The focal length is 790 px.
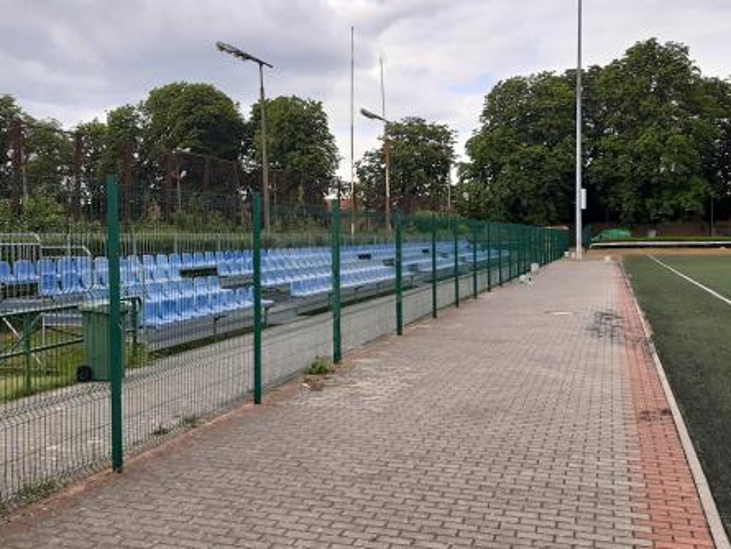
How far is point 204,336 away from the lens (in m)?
9.38

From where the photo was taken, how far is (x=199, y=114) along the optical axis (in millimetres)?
76581

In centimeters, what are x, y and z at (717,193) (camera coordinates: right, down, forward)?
(3287, -766, 7592)

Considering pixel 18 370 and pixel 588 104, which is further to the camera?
pixel 588 104

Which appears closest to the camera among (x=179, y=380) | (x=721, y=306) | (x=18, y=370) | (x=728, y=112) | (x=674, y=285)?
(x=18, y=370)

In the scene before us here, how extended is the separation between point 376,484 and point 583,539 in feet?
4.73

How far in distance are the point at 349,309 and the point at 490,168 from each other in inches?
2447

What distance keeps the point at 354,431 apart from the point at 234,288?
304cm

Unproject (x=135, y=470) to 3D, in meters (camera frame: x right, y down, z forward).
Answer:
(-1.65, 1.41, 5.62)

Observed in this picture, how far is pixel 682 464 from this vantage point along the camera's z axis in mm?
6092

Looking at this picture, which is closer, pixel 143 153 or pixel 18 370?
pixel 18 370

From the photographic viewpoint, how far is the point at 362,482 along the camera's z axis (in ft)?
17.8

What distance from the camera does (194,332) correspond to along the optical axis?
30.7ft

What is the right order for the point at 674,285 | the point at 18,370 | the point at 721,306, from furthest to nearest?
the point at 674,285, the point at 721,306, the point at 18,370

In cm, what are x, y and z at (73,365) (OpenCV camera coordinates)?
(-323, 101, 855)

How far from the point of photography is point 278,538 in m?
4.41

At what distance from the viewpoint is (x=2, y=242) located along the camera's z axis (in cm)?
881

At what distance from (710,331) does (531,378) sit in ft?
21.1

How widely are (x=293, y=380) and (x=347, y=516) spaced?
179 inches

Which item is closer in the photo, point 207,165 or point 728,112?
point 207,165

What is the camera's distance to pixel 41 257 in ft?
30.0

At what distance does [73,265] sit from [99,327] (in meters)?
1.26

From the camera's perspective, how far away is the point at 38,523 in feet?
15.0
